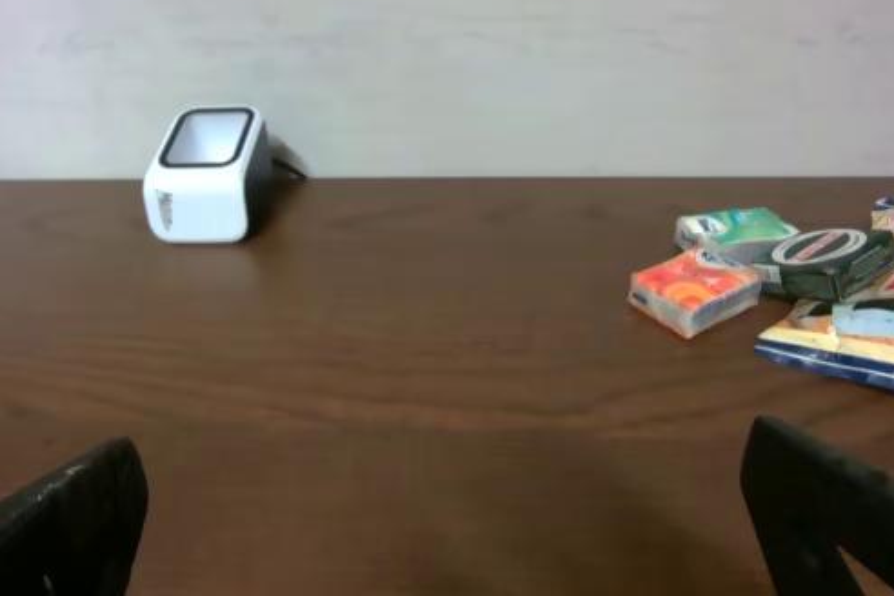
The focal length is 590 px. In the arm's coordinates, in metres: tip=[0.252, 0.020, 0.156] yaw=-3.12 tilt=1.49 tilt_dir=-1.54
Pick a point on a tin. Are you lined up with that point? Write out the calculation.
Tin: pixel (833, 262)
Spot straight below the gripper: below the picture
Offset right in the picture: about 0.249 m
Offset up in the picture: about 0.261 m
Picture right, in the arm's axes = (cos(yaw), sin(yaw)) = (cos(-3.12), sin(-3.12)) = (-1.000, -0.022)
Picture up, in the arm's axes = (-sin(yaw), cos(yaw)) = (0.022, -1.000)
Move = offset right * picture right + offset up * picture up = 0.249 * (-1.000, -0.022) + 0.261 * (0.022, -1.000) = (-0.243, -0.266) m
Target = tip + move = (0.252, 0.020) + (-0.243, -0.266) = (0.009, -0.246) m
Distance to move = sqrt((-0.243)^2 + (-0.266)^2) = 0.360 m
Lined up (within 0.02 m)? 0.360 >= 0.02, so no
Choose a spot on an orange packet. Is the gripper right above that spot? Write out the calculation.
Orange packet: pixel (695, 289)
Spot straight below the gripper: below the picture
Offset right in the picture: about 0.164 m
Offset up in the picture: about 0.259 m
Picture right, in the arm's axes = (cos(yaw), sin(yaw)) = (cos(-3.12), sin(-3.12)) = (-1.000, -0.022)
Picture up, in the arm's axes = (-sin(yaw), cos(yaw)) = (0.022, -1.000)
Move = offset right * picture right + offset up * picture up = 0.164 * (-1.000, -0.022) + 0.259 * (0.022, -1.000) = (-0.158, -0.263) m
Target = tip + move = (0.252, 0.020) + (-0.158, -0.263) = (0.094, -0.243) m
Distance to move = sqrt((-0.158)^2 + (-0.263)^2) = 0.307 m
Lined up (within 0.02 m)? 0.307 >= 0.02, so no
